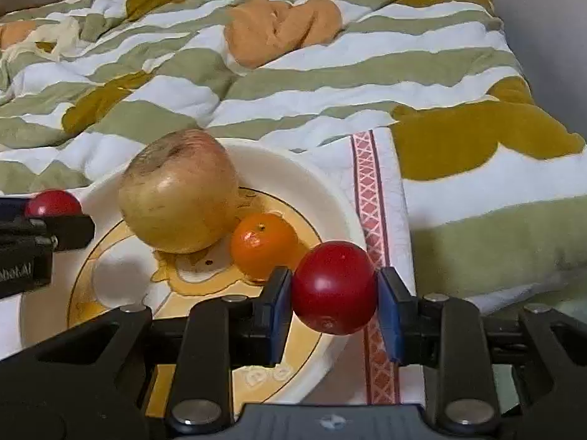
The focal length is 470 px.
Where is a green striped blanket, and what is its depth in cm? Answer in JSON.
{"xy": [28, 100], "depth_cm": 76.5}
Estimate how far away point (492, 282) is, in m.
0.395
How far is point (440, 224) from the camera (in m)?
0.409
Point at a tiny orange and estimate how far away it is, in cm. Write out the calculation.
Position in the image: (263, 241)
Endpoints: (231, 259), (295, 231)
Size in the image = sqrt((295 - 231)**2 + (259 - 231)**2) = 70 px
Physical size ~ 3.8 cm
Depth = focal length * physical size / size in the image = 470 * 3.8 / 70 = 25.5 cm
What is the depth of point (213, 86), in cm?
72.3
